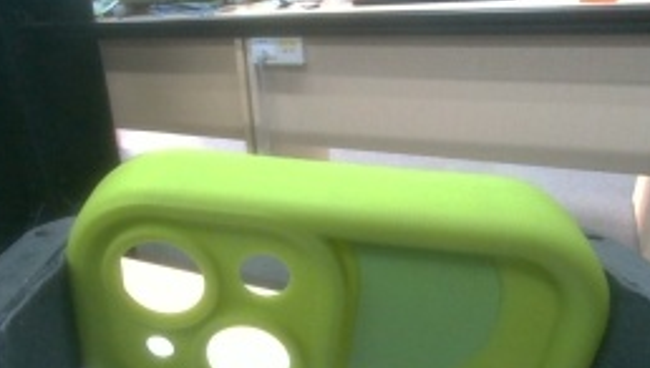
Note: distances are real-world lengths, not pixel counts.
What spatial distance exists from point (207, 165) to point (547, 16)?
3.872 ft

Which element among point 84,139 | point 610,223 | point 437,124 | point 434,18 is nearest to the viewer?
point 434,18

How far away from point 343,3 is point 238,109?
18.53 inches

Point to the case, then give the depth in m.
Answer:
(326, 344), 0.081 m

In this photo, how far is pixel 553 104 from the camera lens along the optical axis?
151.7 centimetres

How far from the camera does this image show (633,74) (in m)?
1.423

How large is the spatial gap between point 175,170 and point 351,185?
2.7 centimetres

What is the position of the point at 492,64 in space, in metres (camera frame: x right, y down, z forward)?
(0.434, -0.314, 1.521)

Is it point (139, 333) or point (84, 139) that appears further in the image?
point (84, 139)

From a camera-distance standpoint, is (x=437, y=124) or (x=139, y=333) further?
(x=437, y=124)

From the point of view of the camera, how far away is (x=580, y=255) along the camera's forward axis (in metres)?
0.078

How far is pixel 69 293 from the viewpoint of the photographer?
0.263 ft

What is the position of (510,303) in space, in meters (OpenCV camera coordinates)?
(0.026, 0.017, 0.081)

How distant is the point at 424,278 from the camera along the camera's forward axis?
0.263ft

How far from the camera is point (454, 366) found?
0.084 m

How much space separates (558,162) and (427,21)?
619mm

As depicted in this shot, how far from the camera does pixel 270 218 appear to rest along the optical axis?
0.075 metres

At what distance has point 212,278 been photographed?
79 mm
